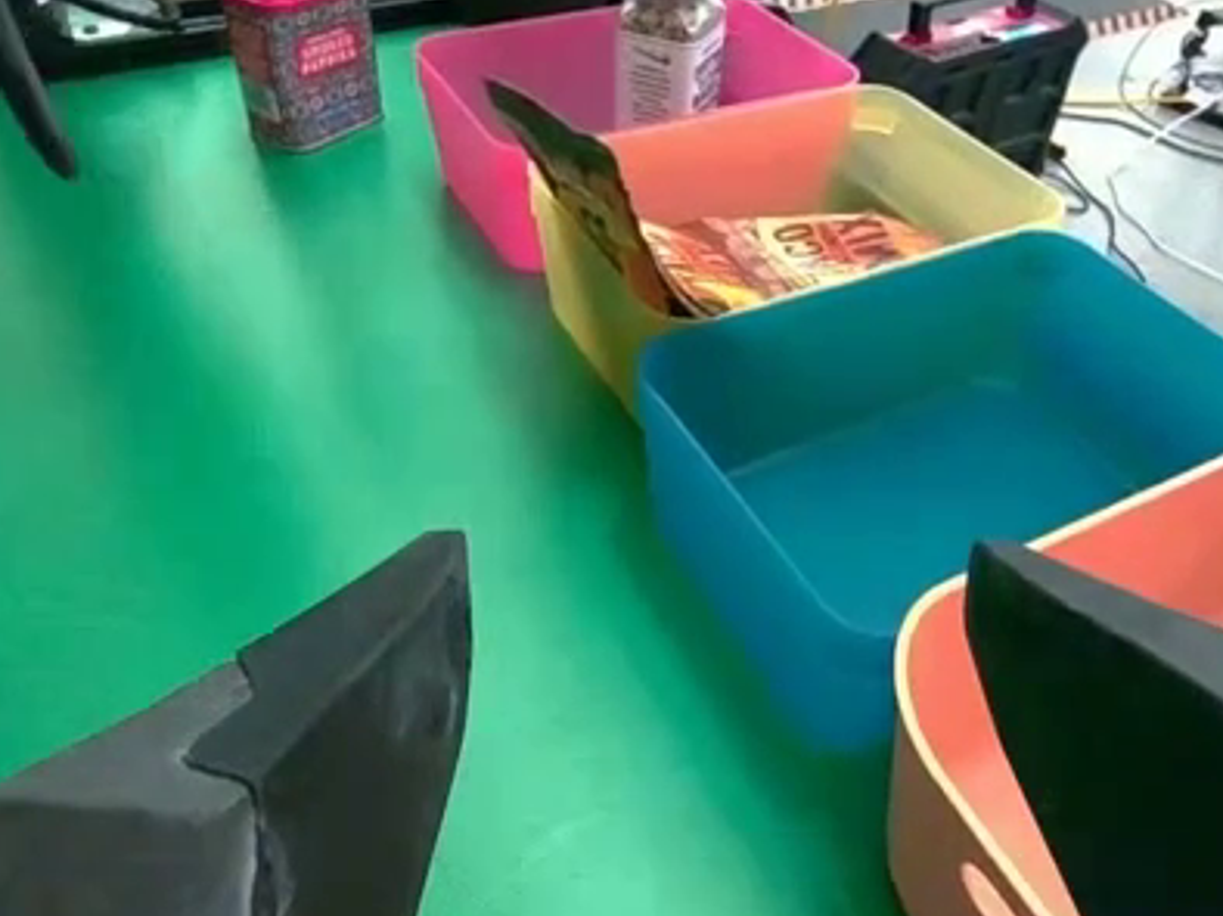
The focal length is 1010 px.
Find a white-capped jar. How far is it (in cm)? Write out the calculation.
Location: (675, 32)
Endpoints: (616, 32), (724, 32)
Apparent size = 724 - 616 = 108 px
Real size: about 5.1 cm
Depth = focal length * real size / apparent size = 1010 * 5.1 / 108 = 47.7 cm
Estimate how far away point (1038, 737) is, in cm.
9.1
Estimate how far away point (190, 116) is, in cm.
55.1
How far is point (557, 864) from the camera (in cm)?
25.8
